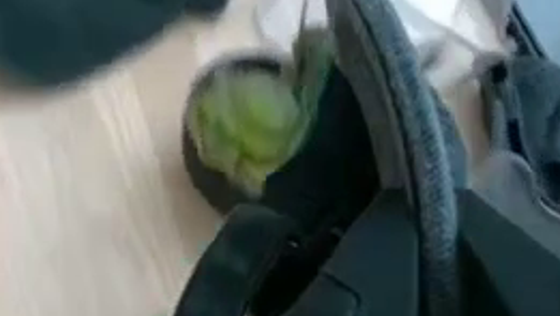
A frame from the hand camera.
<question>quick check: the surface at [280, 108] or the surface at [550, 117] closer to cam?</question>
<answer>the surface at [280, 108]</answer>
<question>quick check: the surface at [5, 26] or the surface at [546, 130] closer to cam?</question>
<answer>the surface at [5, 26]</answer>
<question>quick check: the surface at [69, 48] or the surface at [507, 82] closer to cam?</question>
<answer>the surface at [69, 48]</answer>
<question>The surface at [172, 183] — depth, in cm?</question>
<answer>42.3 cm</answer>
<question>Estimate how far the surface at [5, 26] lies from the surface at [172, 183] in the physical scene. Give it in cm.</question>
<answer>12.7 cm</answer>
